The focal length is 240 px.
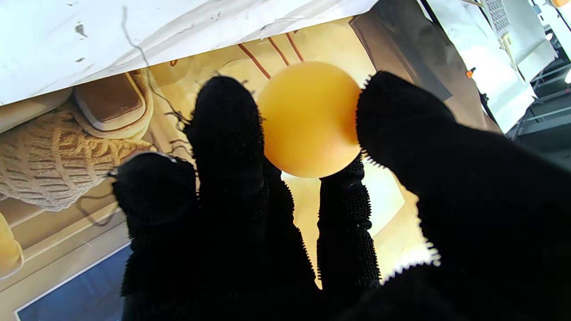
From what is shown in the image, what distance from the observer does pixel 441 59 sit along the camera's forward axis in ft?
3.296

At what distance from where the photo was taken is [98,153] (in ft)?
1.442

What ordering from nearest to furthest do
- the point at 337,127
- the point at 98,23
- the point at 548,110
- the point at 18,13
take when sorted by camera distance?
the point at 337,127
the point at 18,13
the point at 98,23
the point at 548,110

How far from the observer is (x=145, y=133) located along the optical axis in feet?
1.556

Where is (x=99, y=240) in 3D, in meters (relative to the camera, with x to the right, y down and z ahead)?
(-0.309, 0.135, 0.404)

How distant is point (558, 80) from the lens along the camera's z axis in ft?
12.424

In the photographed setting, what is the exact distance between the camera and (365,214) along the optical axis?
11.3cm

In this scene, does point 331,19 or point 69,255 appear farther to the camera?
point 331,19

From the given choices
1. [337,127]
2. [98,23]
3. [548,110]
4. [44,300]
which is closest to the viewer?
[337,127]

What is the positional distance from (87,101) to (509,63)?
3.187 metres

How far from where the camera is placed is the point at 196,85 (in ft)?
1.770

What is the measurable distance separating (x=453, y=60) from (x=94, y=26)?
3.982 ft

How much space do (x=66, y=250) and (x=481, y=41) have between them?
2984 mm

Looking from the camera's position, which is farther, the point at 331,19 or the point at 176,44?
the point at 331,19

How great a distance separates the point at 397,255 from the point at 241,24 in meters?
0.657

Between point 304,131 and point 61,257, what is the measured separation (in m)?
0.496

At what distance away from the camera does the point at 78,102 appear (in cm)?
44.7

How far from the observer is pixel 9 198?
38.1 centimetres

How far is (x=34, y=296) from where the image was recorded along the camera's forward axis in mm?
366

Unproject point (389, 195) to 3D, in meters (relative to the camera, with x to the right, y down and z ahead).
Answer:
(0.289, 0.096, 0.670)

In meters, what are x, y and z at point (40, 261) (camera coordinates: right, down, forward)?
(-0.383, 0.158, 0.377)

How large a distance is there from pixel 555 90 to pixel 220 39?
18.685ft

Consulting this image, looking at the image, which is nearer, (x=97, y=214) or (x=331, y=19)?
(x=97, y=214)
